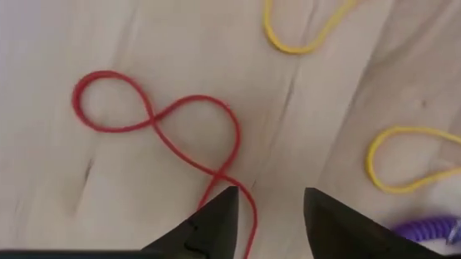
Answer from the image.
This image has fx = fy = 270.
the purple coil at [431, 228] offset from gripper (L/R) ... right: 68 mm
